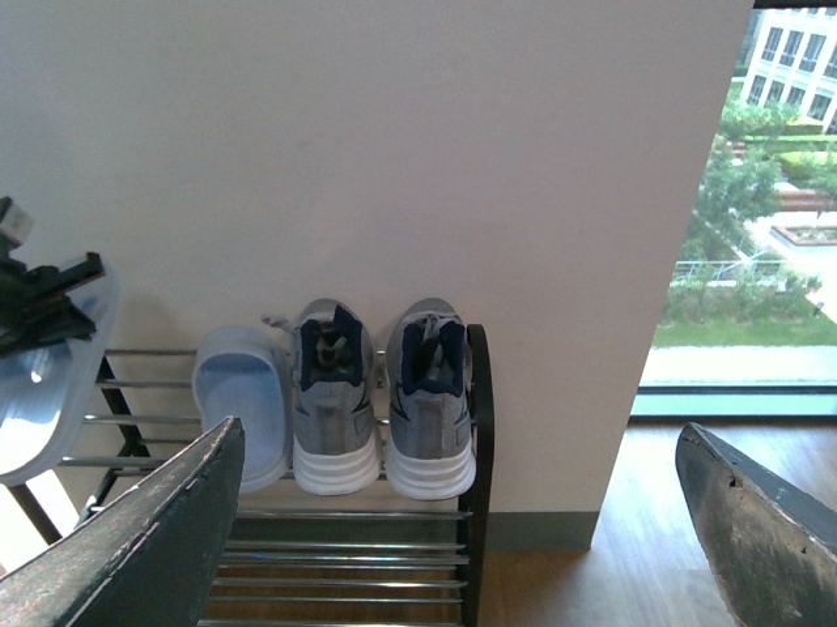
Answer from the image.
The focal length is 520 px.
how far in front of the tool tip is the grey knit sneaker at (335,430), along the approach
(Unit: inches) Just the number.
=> 12.1
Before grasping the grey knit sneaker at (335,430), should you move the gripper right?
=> no
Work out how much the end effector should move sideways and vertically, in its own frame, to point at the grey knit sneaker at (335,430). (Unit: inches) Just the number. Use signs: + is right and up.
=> (-3.5, -10.9)
